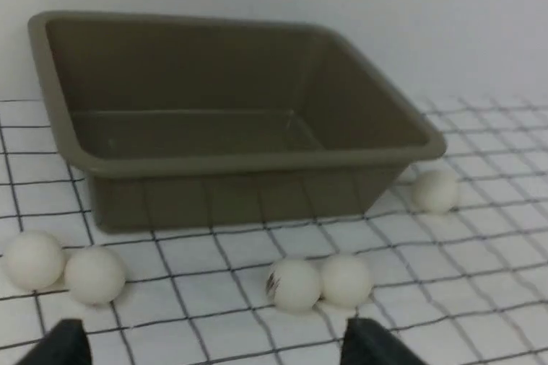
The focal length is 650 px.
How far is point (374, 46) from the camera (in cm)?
69.9
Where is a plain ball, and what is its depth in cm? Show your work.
Location: (32, 259)
Opposite edges: (12, 239), (55, 282)
Size in pixels = sqrt((55 - 12)**2 + (282 - 239)**2) = 61 px
Physical size ~ 4.0 cm
Depth = focal length * physical size / size in pixels = 650 * 4.0 / 61 = 42.6 cm
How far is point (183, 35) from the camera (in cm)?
59.1
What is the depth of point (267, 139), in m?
0.636
